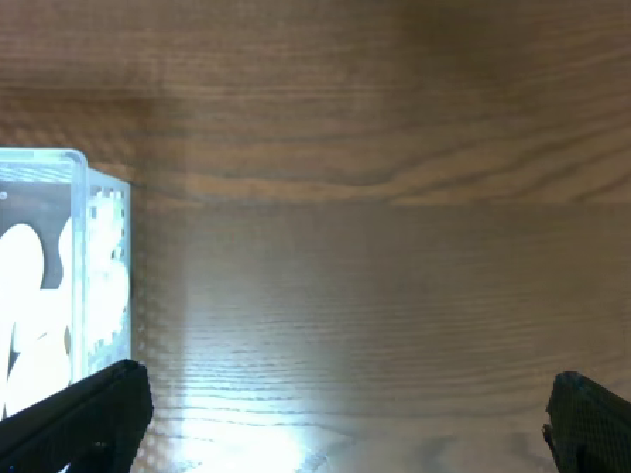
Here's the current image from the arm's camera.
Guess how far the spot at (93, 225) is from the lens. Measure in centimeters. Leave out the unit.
30.9
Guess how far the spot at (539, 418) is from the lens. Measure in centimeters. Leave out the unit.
34.7
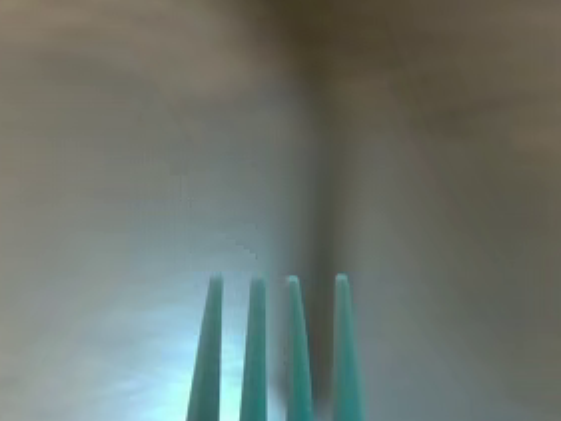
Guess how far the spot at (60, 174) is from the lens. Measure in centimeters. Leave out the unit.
23.8
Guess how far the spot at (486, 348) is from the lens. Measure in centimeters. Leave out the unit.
24.6
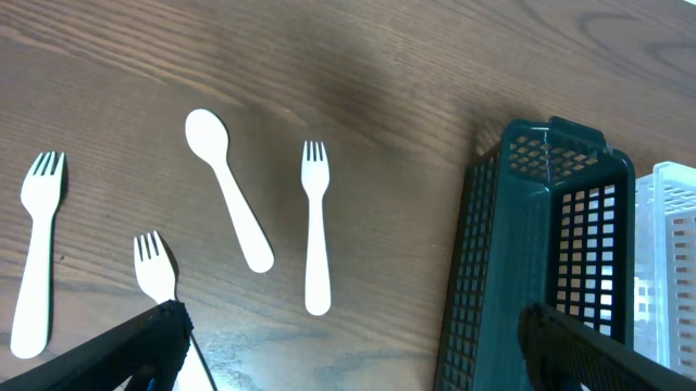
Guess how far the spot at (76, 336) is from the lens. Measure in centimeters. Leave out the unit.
27.1
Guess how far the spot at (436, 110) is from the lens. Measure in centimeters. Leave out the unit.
37.6
